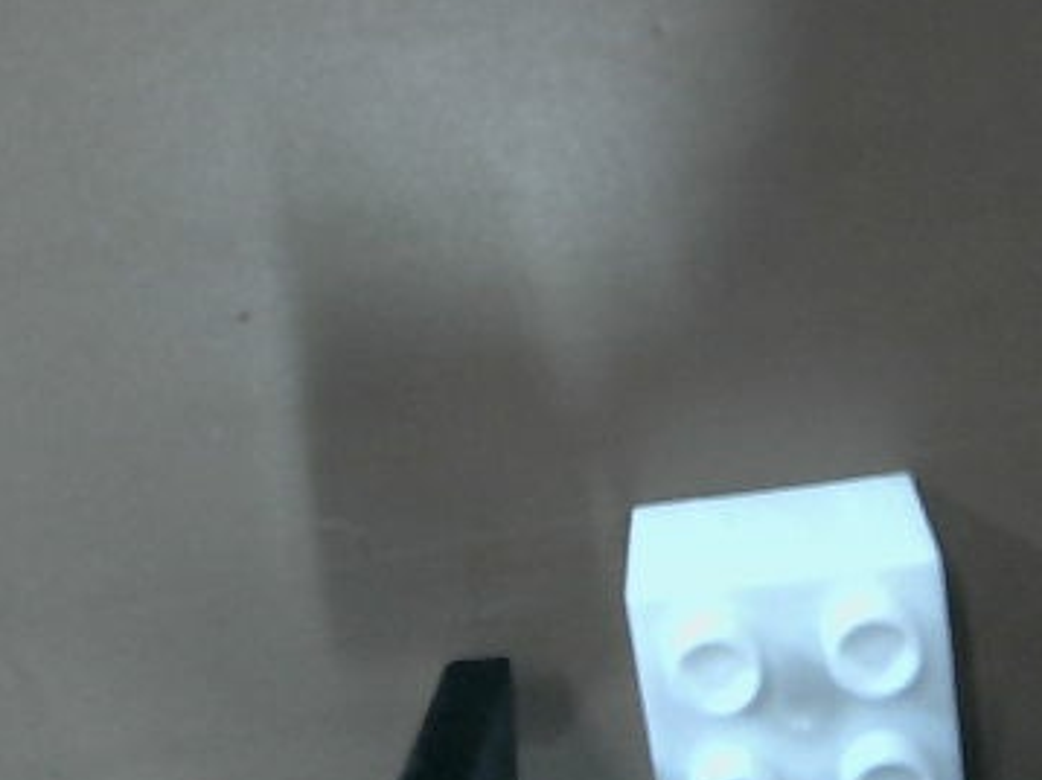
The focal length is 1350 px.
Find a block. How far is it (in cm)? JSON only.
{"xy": [790, 609], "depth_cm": 14.2}
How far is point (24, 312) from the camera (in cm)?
15.8
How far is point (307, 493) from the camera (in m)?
0.16
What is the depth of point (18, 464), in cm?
16.3
